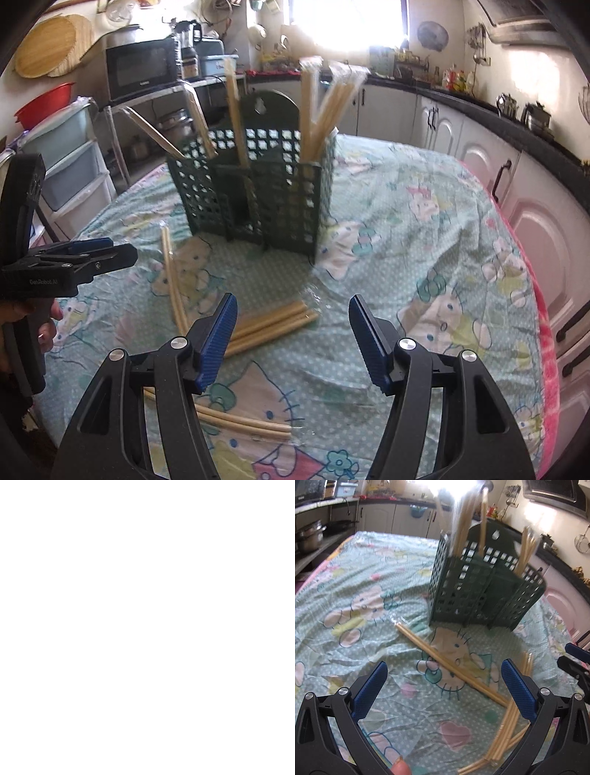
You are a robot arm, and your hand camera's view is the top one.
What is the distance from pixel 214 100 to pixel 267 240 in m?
1.839

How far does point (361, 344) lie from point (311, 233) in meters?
0.140

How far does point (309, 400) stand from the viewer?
135 millimetres

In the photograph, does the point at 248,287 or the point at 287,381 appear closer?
the point at 287,381

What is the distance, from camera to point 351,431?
0.114 meters

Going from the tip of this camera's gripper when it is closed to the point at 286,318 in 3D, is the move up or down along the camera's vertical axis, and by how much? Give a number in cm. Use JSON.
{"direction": "down", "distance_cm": 2.8}

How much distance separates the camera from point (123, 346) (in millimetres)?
158

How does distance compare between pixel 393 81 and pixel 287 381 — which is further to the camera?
pixel 393 81

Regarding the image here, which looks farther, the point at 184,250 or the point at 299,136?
the point at 184,250

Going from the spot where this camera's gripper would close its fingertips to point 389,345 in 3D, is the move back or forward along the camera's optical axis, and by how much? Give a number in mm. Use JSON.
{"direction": "back", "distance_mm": 54}

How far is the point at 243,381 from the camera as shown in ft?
0.481

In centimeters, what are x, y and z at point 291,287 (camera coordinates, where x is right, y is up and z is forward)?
(-0.1, -4.2, 21.2)

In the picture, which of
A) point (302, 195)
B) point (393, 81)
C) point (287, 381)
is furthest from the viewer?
point (393, 81)

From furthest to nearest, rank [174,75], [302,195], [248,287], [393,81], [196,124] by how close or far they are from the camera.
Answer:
[393,81], [174,75], [196,124], [248,287], [302,195]

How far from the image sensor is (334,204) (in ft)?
1.029

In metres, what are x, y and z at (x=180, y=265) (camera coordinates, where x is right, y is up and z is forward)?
(-0.129, -0.026, 0.238)

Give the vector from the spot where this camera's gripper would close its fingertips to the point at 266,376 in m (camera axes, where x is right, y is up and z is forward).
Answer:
(-0.021, -0.065, 0.021)

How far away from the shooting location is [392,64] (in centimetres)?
135.1

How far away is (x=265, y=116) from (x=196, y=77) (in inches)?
46.15

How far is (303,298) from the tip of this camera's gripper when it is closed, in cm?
7.5

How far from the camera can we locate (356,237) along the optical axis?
25.9 centimetres

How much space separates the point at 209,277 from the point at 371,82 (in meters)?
1.584

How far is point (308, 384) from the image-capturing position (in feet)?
0.476

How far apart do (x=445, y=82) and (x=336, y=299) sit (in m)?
1.914

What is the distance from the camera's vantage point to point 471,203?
307 millimetres

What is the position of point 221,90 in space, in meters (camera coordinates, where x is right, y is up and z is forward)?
(-0.576, 1.223, 1.453)

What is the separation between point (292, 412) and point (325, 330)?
0.246ft
